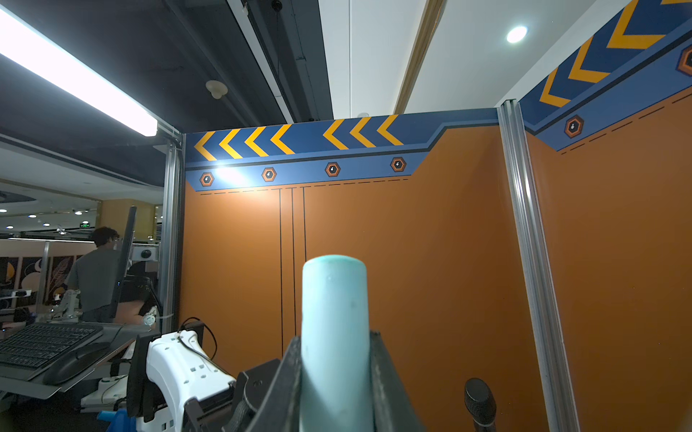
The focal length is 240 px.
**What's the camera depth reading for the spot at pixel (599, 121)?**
48.6 cm

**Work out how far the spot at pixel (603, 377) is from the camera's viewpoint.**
51.0 cm

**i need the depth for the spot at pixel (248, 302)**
69.9 cm

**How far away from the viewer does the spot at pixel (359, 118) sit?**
75.5 cm

